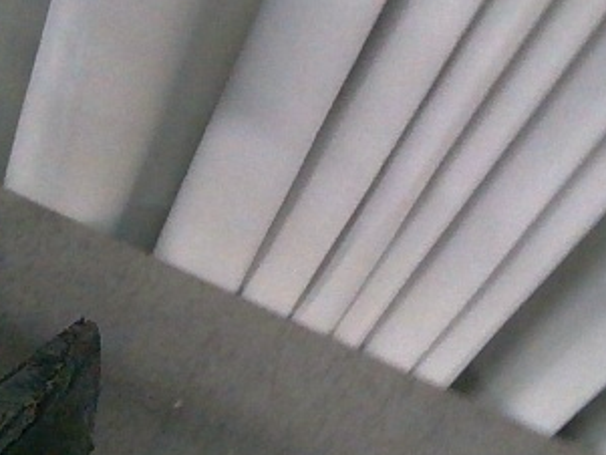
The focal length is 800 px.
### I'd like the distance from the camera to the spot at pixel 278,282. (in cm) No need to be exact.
50 centimetres

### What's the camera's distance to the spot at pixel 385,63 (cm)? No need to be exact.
38 centimetres

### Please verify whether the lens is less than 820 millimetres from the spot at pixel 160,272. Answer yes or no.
Yes

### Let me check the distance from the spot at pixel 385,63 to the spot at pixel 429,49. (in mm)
23 millimetres

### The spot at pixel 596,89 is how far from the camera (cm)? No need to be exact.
36 centimetres

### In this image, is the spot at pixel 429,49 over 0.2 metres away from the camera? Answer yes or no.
Yes

